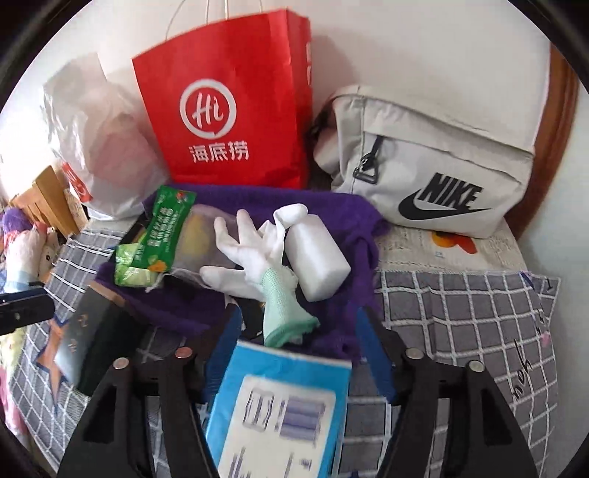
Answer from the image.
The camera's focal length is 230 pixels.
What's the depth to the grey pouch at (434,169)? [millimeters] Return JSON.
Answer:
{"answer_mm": 226}
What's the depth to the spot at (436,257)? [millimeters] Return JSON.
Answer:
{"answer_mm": 265}
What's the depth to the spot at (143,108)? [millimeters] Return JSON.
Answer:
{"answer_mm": 314}
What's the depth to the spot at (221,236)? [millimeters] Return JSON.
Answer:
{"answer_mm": 257}
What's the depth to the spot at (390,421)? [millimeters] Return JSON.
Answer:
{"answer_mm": 149}
